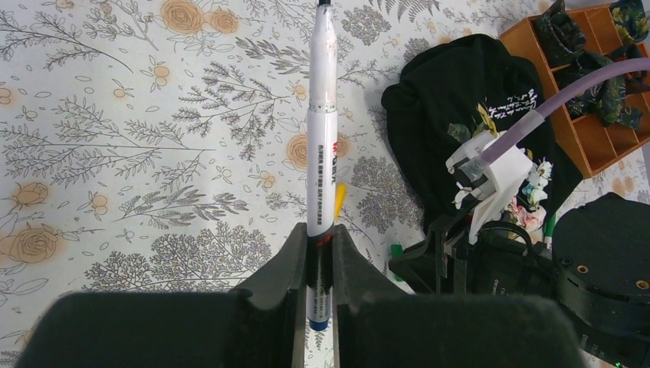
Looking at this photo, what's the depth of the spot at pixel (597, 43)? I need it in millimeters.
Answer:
569 mm from the camera.
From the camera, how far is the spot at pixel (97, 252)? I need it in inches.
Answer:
Estimated at 10.4 in.
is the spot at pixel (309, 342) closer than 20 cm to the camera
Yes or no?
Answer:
No.
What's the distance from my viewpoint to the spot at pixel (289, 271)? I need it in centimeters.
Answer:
That's 9.0 cm.
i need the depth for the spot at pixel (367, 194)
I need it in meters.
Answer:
0.378 m.
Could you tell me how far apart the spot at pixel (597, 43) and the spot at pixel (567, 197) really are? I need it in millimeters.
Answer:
Straight line: 281 mm.
